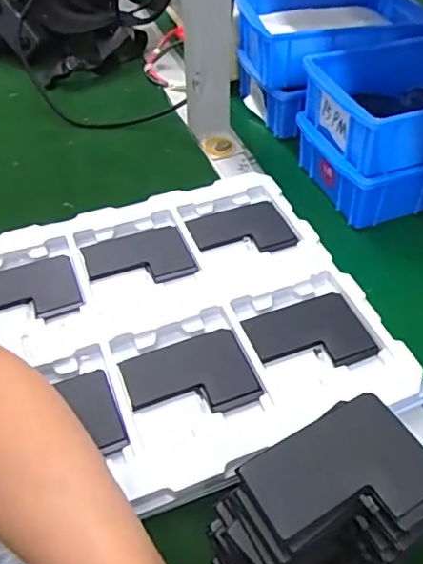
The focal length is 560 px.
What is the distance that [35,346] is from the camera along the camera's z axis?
0.43 m

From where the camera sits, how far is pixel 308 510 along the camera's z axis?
0.28m

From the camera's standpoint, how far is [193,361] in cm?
42.9

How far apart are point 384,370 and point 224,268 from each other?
0.524ft

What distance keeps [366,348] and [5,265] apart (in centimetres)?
31.6

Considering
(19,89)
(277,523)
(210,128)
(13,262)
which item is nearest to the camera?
(277,523)

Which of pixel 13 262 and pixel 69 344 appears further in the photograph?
pixel 13 262

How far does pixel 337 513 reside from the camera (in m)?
0.28

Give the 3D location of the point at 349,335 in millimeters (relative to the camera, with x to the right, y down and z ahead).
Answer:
(109, 42, 447)

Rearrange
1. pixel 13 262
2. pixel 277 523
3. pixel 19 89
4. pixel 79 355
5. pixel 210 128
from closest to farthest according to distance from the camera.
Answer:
pixel 277 523 → pixel 79 355 → pixel 13 262 → pixel 210 128 → pixel 19 89

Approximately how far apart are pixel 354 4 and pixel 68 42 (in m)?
0.40

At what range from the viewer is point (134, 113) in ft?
2.27

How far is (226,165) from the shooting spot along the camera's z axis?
2.070ft

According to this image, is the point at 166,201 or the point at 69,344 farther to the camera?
the point at 166,201

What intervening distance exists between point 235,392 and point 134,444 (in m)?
0.08

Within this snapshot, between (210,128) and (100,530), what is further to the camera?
(210,128)

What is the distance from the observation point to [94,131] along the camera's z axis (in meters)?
0.67

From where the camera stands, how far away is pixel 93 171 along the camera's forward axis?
0.61m

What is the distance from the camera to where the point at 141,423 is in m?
0.40

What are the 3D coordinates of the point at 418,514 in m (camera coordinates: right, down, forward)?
(0.100, 0.111, 0.277)

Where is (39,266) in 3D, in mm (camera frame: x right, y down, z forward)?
(-152, -14, 498)

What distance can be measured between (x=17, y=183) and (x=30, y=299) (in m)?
0.18

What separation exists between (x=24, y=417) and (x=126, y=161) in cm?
37.7
